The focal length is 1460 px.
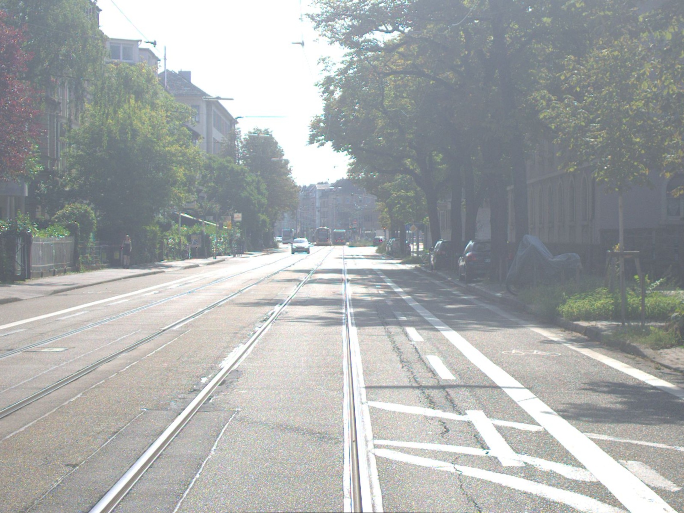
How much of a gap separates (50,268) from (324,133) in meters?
28.0

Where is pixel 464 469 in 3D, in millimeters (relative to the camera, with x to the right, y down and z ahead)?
(814, 1409, 9775)

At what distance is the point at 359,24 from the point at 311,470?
35259 mm

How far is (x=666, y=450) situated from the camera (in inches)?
425

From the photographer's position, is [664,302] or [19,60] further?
[19,60]

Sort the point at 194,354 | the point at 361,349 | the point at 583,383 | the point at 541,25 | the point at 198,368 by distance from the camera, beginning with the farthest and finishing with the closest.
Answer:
the point at 541,25 → the point at 361,349 → the point at 194,354 → the point at 198,368 → the point at 583,383

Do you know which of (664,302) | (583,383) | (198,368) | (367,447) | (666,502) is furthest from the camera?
(664,302)

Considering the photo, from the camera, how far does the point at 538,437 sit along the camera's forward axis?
11277mm

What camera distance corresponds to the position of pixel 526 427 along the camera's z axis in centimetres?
1197

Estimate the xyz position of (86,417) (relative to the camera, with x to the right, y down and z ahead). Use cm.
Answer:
(-217, 136, 1246)

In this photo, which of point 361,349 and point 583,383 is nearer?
point 583,383

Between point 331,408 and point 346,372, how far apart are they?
373 centimetres

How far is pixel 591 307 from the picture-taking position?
2587 centimetres

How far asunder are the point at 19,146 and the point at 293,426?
26726mm

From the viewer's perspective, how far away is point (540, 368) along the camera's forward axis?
58.2 feet

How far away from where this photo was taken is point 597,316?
2580 cm

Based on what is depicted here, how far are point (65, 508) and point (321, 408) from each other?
16.5ft

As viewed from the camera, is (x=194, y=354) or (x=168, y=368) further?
(x=194, y=354)

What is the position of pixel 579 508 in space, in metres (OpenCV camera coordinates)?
(1.35, 1.42, 8.33)

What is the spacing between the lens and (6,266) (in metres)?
45.7

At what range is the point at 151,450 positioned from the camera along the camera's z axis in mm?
10726

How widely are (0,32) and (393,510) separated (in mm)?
31957

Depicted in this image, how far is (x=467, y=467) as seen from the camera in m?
9.84
